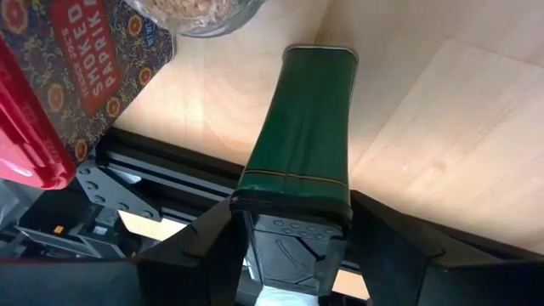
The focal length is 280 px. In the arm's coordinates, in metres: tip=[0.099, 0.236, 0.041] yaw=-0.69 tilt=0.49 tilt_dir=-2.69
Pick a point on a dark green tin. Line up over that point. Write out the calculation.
Dark green tin: pixel (302, 127)
Spot straight below the gripper: (299, 203)
Error right in the picture: about -0.002 m
Error up in the picture: about 0.034 m
Picture right, in the arm's axes = (cos(yaw), sin(yaw)) = (cos(-0.69), sin(-0.69)) = (0.771, -0.637)
Picture up, in the arm's axes = (-sin(yaw), cos(yaw)) = (0.637, 0.771)
Move = error right * picture right + error up * picture up = -0.002 * (0.771, -0.637) + 0.034 * (0.637, 0.771) = (0.020, 0.027) m
Target = tip + move = (0.099, 0.236) + (0.020, 0.027) = (0.119, 0.263) m
Distance to move = sqrt(0.020^2 + 0.027^2) = 0.034 m
Lined up before the move (within 0.02 m)? 0.034 >= 0.02, so no
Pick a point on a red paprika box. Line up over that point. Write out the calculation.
Red paprika box: pixel (59, 77)
Spot straight below the gripper: (299, 203)
Error right in the picture: about -0.061 m
Error up in the picture: about 0.058 m
Picture right, in the arm's axes = (cos(yaw), sin(yaw)) = (cos(-0.69), sin(-0.69)) = (0.771, -0.637)
Picture up, in the arm's axes = (-sin(yaw), cos(yaw)) = (0.637, 0.771)
Move = error right * picture right + error up * picture up = -0.061 * (0.771, -0.637) + 0.058 * (0.637, 0.771) = (-0.010, 0.084) m
Target = tip + move = (0.099, 0.236) + (-0.010, 0.084) = (0.089, 0.320) m
Distance to move = sqrt((-0.010)^2 + 0.084^2) = 0.085 m
Lined up before the move (within 0.02 m)? 0.085 >= 0.02, so no
